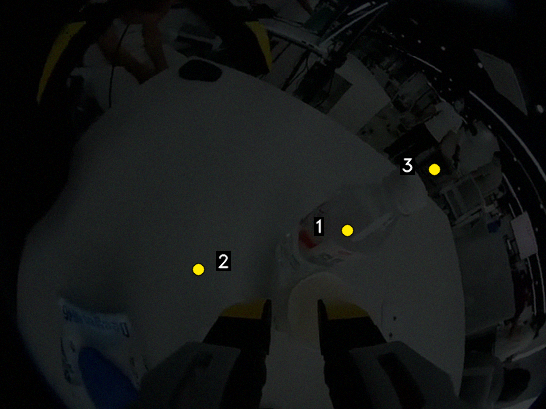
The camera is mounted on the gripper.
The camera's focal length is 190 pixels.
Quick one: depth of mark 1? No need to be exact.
6 inches

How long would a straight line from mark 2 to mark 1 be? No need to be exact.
6 inches

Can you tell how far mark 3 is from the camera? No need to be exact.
99 inches

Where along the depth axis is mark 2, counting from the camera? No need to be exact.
8 inches

